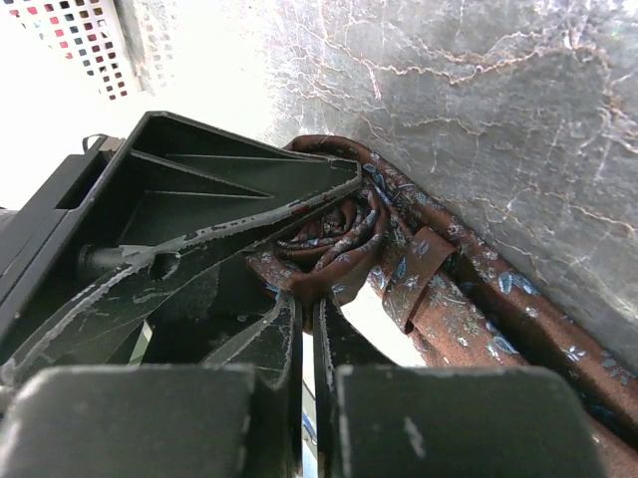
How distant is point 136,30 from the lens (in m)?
0.372

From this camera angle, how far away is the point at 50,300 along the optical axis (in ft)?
0.298

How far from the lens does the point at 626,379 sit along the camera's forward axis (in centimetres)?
9.5

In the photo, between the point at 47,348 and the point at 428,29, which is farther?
the point at 428,29

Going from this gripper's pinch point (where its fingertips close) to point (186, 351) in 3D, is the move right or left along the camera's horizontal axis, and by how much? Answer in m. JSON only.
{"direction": "left", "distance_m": 0.047}

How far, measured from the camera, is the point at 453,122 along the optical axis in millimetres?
112

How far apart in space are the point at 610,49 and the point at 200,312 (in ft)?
0.488

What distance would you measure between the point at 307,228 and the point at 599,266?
0.087 meters

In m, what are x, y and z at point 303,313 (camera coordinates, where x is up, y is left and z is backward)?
(-0.022, 0.004, -0.118)

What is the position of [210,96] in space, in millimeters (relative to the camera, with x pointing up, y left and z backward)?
(100, 74, -271)

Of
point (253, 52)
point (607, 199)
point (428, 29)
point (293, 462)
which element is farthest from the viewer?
point (253, 52)

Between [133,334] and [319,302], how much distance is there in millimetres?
68

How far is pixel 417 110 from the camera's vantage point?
4.80 inches

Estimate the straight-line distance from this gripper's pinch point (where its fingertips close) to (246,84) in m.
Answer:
0.132

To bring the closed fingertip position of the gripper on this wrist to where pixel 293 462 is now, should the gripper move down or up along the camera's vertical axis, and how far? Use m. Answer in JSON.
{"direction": "down", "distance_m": 0.017}

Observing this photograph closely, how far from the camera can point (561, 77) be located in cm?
8.4

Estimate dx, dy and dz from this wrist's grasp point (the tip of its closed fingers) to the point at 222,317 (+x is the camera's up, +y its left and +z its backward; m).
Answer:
(-0.010, 0.036, -0.007)

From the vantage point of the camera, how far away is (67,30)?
365 mm

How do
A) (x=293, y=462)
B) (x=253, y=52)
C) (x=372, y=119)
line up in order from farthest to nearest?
(x=253, y=52), (x=372, y=119), (x=293, y=462)

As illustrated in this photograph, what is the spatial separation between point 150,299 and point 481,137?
0.101 m

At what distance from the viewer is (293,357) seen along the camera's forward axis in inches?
3.24

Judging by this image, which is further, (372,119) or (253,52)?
(253,52)

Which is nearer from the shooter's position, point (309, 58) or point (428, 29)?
point (428, 29)

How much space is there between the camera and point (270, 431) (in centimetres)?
4.5

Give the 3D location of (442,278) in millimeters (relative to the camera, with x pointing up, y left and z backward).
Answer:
(-12, -40, -126)

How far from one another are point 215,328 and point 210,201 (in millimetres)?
53

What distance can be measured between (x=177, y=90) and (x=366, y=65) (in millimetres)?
251
